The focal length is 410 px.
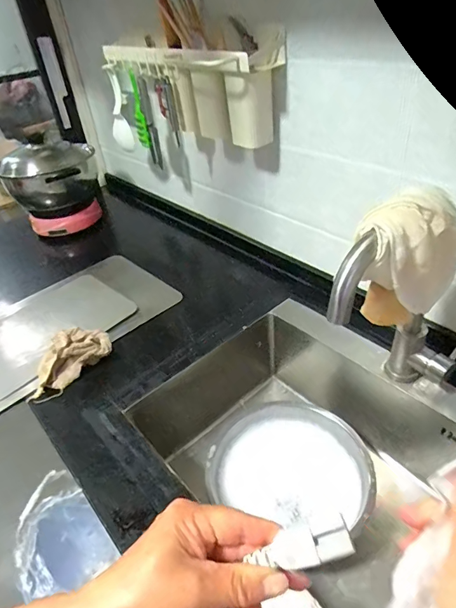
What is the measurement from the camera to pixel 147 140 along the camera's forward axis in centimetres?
97.4

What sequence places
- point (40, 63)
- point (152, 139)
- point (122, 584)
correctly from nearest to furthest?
point (122, 584), point (152, 139), point (40, 63)

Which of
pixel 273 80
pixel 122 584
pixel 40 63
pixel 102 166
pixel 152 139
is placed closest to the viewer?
pixel 122 584

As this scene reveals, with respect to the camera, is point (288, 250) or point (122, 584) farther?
point (288, 250)

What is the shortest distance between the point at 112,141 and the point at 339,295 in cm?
121.1

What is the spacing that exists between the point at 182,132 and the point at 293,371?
58.3 cm

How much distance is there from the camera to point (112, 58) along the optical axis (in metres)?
0.892

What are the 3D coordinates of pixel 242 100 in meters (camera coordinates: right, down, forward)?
(0.025, -0.355, 0.717)

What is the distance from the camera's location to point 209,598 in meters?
0.228

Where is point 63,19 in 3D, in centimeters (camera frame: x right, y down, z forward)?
(-44.0, -75.8, 109.6)

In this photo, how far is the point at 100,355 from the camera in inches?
29.18

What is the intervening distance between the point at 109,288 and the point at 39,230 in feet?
1.227

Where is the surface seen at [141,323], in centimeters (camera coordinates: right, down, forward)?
(-17.8, 4.1, 85.1)

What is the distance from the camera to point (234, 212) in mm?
1032

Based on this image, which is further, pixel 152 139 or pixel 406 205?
pixel 152 139

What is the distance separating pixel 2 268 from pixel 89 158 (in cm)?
39.4

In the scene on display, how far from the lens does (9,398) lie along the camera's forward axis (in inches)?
28.37

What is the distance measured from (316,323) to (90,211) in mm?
709

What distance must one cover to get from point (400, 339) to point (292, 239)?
0.431 metres

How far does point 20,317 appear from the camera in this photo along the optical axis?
2.915 ft

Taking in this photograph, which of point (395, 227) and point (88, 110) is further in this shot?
point (88, 110)

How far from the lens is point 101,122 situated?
4.339 ft

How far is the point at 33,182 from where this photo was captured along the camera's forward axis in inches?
41.33
